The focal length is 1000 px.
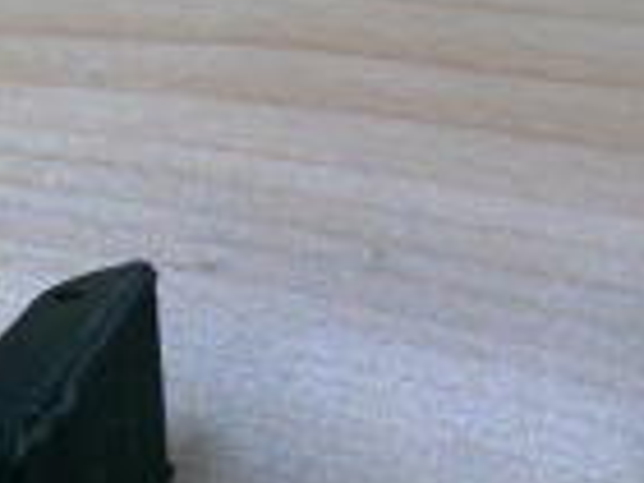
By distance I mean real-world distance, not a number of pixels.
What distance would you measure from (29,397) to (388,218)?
60mm

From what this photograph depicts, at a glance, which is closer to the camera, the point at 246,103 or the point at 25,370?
the point at 25,370

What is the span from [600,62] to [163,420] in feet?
0.25

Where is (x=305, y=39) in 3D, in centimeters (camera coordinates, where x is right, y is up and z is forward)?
(-0.2, 2.7, 13.7)

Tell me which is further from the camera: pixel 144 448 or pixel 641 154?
pixel 641 154

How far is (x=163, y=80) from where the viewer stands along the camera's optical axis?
13.4 cm

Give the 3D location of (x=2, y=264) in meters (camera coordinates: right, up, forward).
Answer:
(-0.037, -0.003, 0.120)

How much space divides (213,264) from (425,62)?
40 mm

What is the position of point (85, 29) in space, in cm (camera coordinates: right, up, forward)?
(-3.2, 2.8, 13.9)

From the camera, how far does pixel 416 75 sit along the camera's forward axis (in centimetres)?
13.2

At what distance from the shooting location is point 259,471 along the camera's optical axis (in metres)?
0.10

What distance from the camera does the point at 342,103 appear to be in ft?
0.43

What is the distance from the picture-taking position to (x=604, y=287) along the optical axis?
0.11 metres

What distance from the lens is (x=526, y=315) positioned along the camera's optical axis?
0.11m

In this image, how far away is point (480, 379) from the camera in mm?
109

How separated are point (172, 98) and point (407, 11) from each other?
0.03 metres

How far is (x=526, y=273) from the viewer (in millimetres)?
116

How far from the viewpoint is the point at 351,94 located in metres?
0.13

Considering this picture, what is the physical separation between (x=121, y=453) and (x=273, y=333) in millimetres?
34

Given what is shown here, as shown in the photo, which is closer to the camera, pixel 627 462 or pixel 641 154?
pixel 627 462

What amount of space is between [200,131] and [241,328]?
2.9cm

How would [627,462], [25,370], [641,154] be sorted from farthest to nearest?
[641,154], [627,462], [25,370]

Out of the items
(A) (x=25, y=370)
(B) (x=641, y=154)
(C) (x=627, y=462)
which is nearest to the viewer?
(A) (x=25, y=370)
